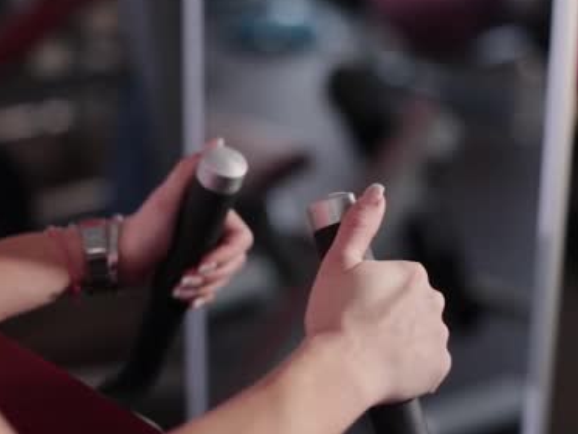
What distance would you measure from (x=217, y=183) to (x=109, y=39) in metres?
2.73

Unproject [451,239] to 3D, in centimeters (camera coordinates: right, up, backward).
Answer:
(38, -5, -238)

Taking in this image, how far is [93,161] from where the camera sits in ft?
10.9

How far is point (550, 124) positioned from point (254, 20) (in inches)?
111

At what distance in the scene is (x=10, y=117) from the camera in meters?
3.32

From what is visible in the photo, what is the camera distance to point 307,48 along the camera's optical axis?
13.1ft

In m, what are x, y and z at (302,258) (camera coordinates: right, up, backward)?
(0.03, -0.10, -2.40)

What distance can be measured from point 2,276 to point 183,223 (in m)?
0.17

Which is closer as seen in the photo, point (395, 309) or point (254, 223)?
point (395, 309)

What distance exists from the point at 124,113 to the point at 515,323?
112cm

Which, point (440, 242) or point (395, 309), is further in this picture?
point (440, 242)

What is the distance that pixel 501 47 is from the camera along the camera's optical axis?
2.97 meters

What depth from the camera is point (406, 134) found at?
225cm

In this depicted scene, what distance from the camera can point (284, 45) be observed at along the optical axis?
12.9ft

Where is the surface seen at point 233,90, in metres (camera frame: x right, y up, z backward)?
(-0.19, 0.43, -3.47)

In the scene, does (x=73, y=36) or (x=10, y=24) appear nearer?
(x=10, y=24)

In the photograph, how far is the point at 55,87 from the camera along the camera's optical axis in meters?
2.21

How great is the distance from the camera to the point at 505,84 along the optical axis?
116 inches

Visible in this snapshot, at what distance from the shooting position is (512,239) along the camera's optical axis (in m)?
2.92

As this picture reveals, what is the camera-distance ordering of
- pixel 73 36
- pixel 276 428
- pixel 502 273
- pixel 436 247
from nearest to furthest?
pixel 276 428, pixel 436 247, pixel 502 273, pixel 73 36

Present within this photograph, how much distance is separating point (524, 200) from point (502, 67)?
0.46 meters

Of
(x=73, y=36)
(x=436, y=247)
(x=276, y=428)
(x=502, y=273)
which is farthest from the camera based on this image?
(x=73, y=36)

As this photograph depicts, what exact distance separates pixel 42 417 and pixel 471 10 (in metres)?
1.96
